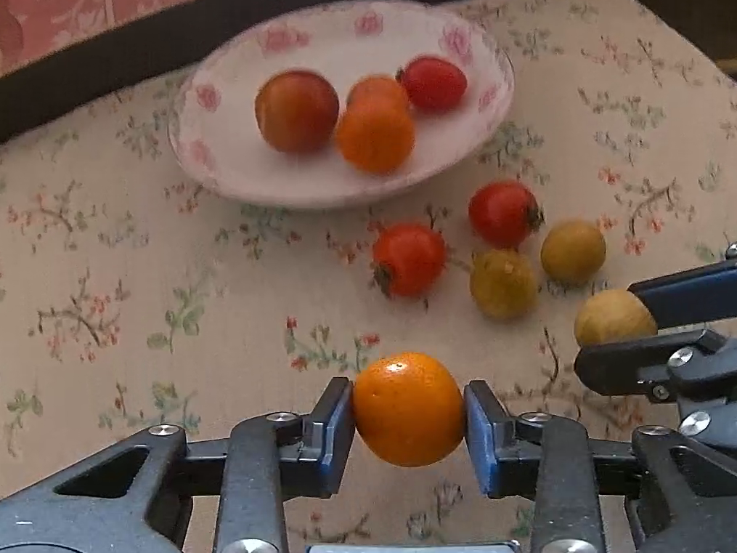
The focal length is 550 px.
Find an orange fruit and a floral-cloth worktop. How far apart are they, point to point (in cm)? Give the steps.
Orange fruit: pixel (409, 408), depth ≈ 13.4 cm
Floral-cloth worktop: pixel (51, 301), depth ≈ 22.7 cm
Difference in the image plane ≈ 17.8 cm
Depth difference = 22.7 − 13.4 = 9.3 cm
Straight-line distance = √(difference in the image plane² + depth difference²) = √(17.8² + 9.3²) = 20.1 cm
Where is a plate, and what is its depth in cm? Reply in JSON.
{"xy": [240, 170], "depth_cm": 25.8}
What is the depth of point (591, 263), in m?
0.21
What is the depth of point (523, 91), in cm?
30.3
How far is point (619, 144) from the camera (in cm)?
27.0
